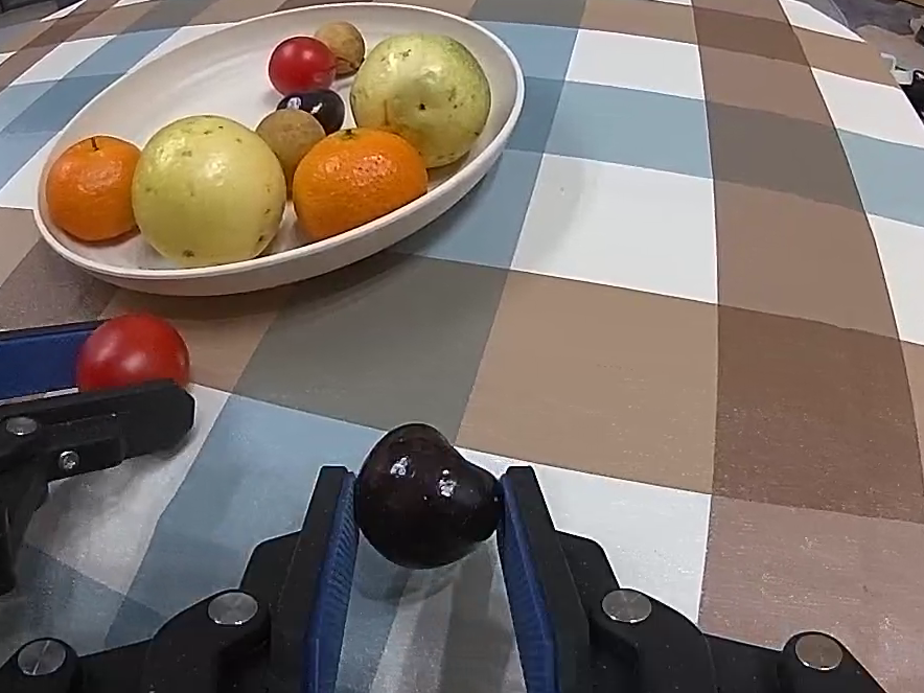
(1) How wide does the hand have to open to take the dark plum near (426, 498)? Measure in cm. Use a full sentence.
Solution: Width-wise, the dark plum near (426, 498) comes in at 2.8 cm.
